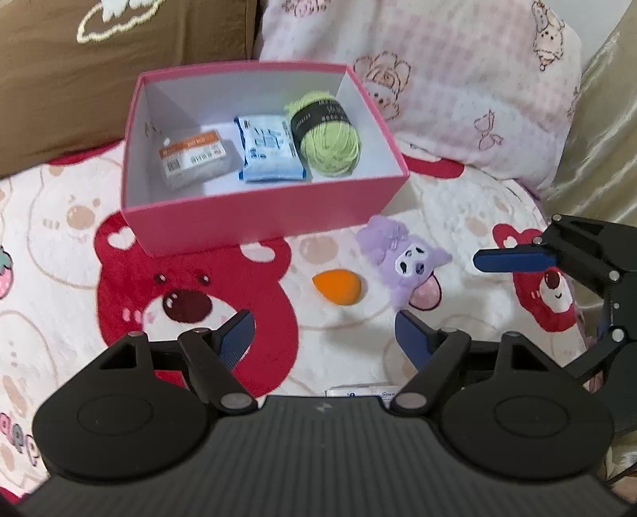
Q: Width across the orange egg-shaped sponge, please. (Unit: centimetres) Digits only.
A: 5.0
Q: The orange label is how far from the camera in centimetres? Digits only.
A: 34.6
Q: Which would the camera see as farther away: the pink box or the green yarn ball?
A: green yarn ball
